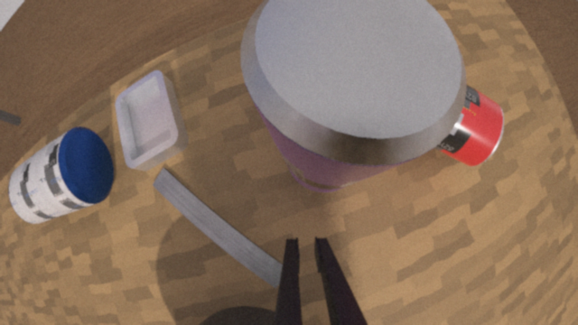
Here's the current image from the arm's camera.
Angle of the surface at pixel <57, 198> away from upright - 41 degrees
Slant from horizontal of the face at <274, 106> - 45 degrees
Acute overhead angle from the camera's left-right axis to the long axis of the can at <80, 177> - 15 degrees
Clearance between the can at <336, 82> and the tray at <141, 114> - 8.0 centimetres
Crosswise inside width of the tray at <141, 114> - 4.2 centimetres
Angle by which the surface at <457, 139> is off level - 57 degrees
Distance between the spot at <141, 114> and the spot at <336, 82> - 20.2 centimetres
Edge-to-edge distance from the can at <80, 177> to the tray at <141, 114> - 2.2 centimetres
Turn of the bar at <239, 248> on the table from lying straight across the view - 36 degrees
